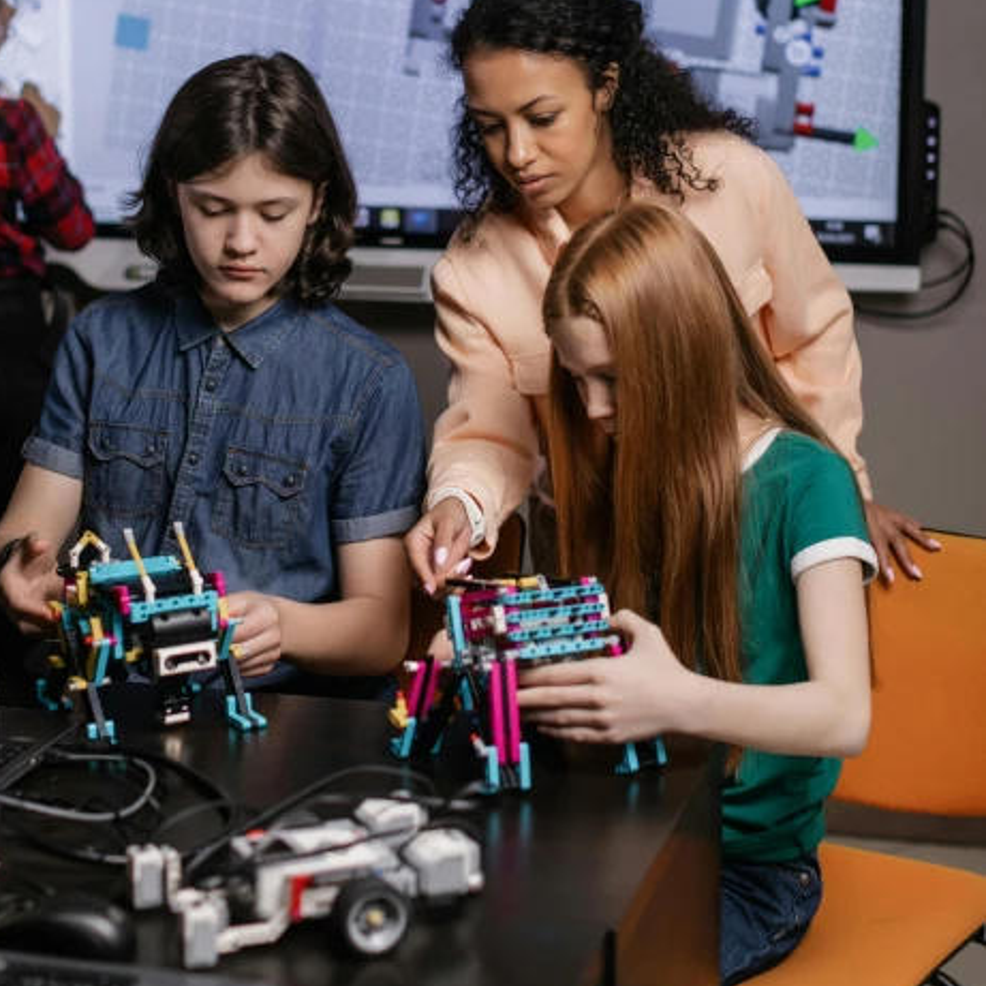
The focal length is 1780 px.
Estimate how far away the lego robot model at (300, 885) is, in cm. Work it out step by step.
Edge pixels: (136, 910), (473, 838)
True span ≈ 21.7 cm
Span in pixels = sqrt((473 - 136)^2 + (910 - 838)^2) = 345 px
Distance from the camera = focal length * true span / span in pixels = 1780 * 21.7 / 345 = 112.0 cm
